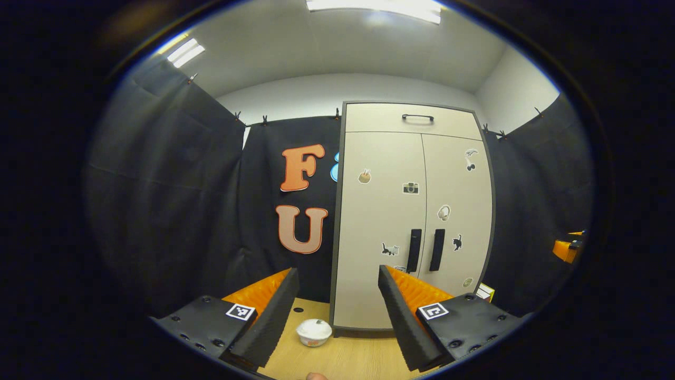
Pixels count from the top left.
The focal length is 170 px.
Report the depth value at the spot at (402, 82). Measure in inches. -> Roughly 63.0 in from the viewpoint.
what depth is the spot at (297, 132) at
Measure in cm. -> Approximately 109.2 cm.
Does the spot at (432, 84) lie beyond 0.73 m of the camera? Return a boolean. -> True
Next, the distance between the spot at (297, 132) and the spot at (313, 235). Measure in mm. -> Around 792 mm, point to point.
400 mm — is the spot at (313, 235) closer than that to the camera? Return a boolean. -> False
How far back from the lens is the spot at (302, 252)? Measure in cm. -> I'd estimate 95.9 cm.
